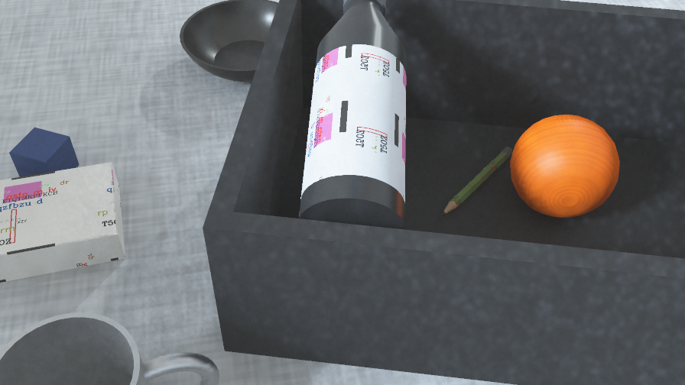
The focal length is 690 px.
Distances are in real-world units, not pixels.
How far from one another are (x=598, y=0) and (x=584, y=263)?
0.507m

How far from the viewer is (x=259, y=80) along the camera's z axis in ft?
1.448

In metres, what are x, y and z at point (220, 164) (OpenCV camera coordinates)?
(-0.099, -0.023, 0.559)

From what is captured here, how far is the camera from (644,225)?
522 mm

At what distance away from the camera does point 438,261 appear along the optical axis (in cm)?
35.2

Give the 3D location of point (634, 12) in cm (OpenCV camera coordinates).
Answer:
(21.7, -13.4, 51.3)

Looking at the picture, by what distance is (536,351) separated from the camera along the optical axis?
1.315 ft

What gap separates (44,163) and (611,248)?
42.3 centimetres

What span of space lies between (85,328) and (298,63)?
0.274 meters

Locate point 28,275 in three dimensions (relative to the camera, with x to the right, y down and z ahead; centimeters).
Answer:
(-21.6, 5.7, 47.3)

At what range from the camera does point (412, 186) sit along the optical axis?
0.544 m

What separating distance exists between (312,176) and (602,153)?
21.8 centimetres

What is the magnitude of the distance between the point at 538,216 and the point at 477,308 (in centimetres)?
17.3

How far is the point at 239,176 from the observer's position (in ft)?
1.248

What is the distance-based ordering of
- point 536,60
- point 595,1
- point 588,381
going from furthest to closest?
point 595,1 > point 536,60 > point 588,381

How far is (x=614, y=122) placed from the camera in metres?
0.582

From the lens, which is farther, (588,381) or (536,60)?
(536,60)

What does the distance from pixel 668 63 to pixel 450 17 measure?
174 millimetres

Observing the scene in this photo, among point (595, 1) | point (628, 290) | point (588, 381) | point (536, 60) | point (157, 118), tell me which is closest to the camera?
point (628, 290)

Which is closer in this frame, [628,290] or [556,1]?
[628,290]

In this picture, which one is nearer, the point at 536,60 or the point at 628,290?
the point at 628,290

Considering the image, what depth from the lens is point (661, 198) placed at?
0.542 meters

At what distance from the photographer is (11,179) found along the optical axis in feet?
1.644
